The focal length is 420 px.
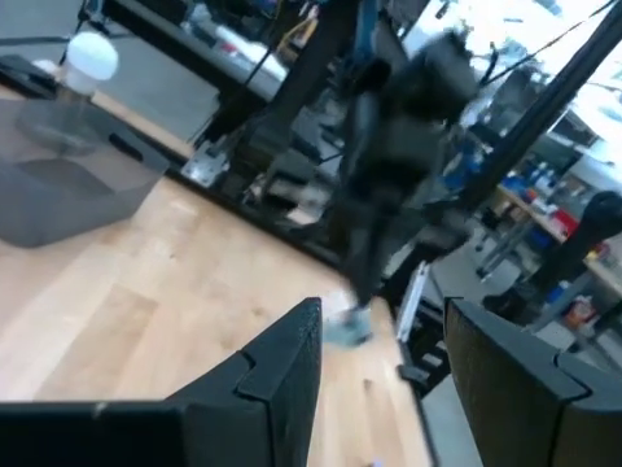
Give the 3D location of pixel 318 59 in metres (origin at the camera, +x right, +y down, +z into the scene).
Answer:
(0.012, -0.262, 0.633)

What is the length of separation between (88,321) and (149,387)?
3.33 inches

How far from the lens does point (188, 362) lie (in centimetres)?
42.2

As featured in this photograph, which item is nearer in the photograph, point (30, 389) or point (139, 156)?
point (30, 389)

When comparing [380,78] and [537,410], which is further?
[380,78]

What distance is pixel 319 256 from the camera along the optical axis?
0.767m

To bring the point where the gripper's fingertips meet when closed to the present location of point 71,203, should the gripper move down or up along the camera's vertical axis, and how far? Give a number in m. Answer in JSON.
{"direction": "up", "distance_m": 0.049}

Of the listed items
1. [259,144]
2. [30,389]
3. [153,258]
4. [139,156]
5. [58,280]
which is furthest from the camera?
[259,144]

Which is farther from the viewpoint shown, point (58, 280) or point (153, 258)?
point (153, 258)

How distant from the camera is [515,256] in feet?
14.996

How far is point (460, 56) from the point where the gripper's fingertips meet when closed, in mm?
302

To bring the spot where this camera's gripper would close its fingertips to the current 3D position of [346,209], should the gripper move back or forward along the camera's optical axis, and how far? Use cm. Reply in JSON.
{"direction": "forward", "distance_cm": 21.7}

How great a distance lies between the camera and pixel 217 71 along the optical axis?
3.089 feet

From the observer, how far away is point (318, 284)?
27.58 inches

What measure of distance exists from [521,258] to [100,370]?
15.893 feet

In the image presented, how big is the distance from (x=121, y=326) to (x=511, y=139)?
629 mm

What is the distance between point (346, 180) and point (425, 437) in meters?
0.385

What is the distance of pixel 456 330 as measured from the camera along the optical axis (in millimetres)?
94

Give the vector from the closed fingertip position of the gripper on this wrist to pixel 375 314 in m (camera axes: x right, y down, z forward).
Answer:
(0.096, 0.123, 0.627)

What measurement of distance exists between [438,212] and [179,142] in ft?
1.977

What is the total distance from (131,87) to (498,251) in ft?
12.762

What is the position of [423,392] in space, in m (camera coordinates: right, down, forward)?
(0.170, 0.240, 0.620)

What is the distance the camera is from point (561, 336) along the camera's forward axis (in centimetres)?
377.7

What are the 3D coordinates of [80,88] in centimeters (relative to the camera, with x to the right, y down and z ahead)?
(-30.1, -19.0, 57.3)

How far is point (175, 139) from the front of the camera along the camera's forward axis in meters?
0.817

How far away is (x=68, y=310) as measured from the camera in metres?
0.393

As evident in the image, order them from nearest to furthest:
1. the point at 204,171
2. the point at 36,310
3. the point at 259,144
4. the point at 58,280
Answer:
the point at 36,310, the point at 58,280, the point at 259,144, the point at 204,171
